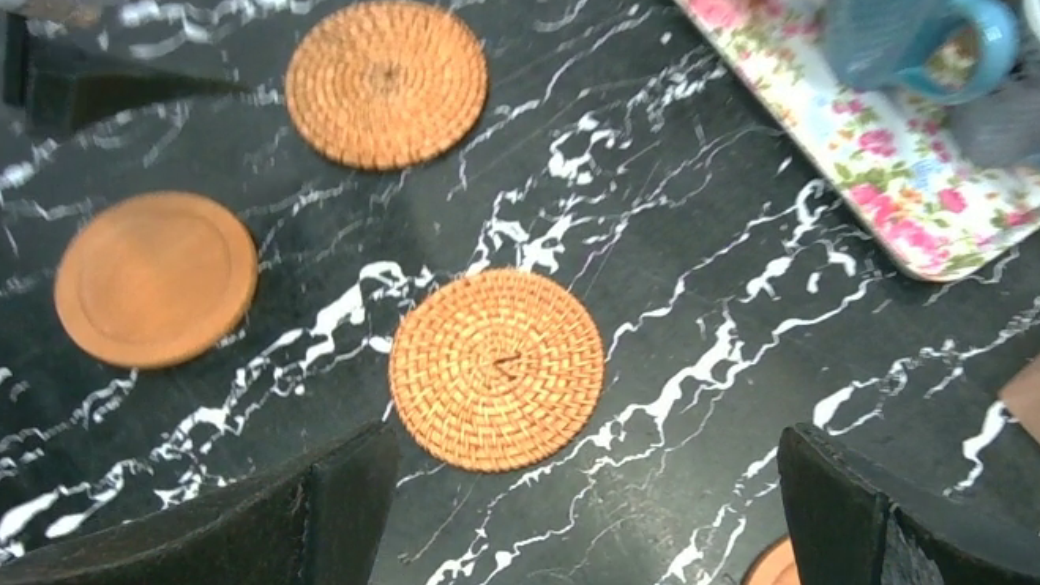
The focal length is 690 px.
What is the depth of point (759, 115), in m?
0.376
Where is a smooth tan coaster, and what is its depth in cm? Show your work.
Pixel: (157, 276)
Edges: (86, 350), (226, 210)
Size in the image = sqrt((226 - 86)**2 + (350 - 210)**2) = 198 px
True size ~ 9.0 cm
Distance from the camera = focal length * true size / size in the image = 690 * 9.0 / 198 = 31.4 cm
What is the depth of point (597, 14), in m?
0.391
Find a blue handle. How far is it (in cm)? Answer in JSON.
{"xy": [979, 8], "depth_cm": 28.9}
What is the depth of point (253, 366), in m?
0.319
